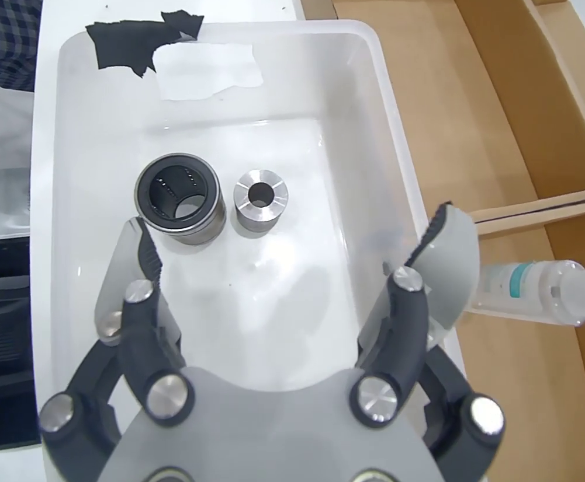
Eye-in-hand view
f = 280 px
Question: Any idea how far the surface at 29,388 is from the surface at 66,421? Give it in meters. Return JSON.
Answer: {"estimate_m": 0.614}

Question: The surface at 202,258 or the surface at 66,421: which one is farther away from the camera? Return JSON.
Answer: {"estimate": "surface at 202,258"}

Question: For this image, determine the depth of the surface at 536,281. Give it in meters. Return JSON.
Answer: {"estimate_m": 0.169}

